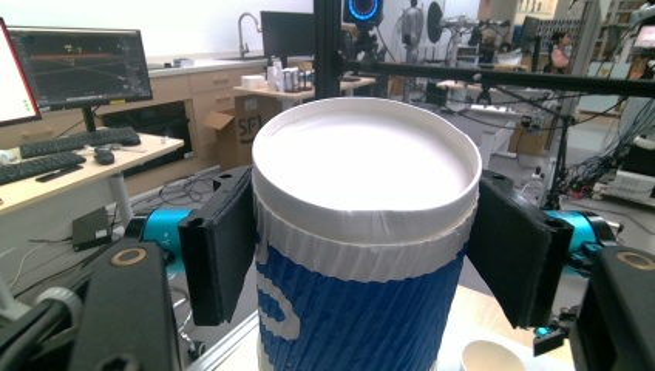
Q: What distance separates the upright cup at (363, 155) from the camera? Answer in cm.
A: 9.2 cm or so.
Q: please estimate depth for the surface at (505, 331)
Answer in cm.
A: Depth: 59.3 cm.
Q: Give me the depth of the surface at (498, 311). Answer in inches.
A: 25.1 in or so.
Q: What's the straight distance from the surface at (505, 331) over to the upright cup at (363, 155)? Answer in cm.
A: They're about 64.7 cm apart.
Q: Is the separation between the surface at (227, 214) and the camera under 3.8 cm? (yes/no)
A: no
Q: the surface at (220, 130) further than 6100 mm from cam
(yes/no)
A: no
